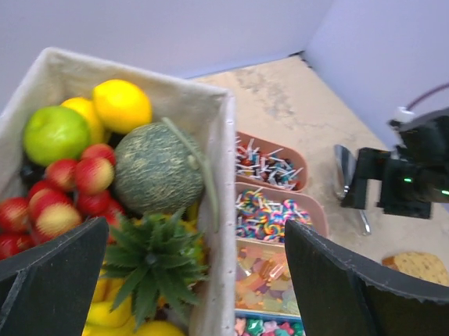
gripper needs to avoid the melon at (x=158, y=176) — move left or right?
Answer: right
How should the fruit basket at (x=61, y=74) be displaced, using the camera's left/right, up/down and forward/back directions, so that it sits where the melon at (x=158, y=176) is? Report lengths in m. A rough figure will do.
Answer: right by 0.14 meters, down by 0.13 meters, back by 0.06 meters
